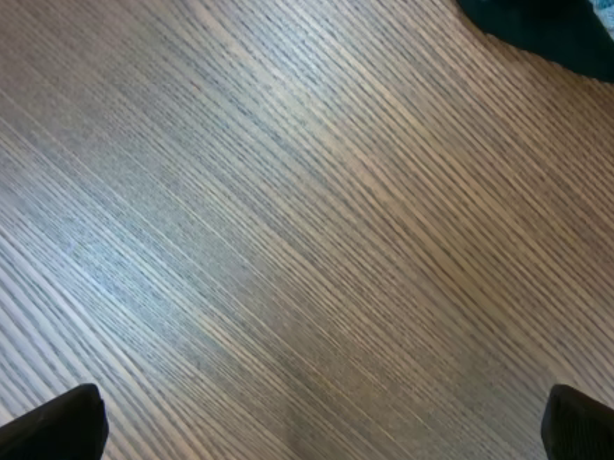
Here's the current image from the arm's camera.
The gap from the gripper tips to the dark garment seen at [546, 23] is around 14.0 centimetres.
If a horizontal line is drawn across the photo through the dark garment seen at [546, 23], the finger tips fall below it.
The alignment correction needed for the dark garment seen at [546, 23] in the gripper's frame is 7.2 centimetres to the right and 7.3 centimetres up.
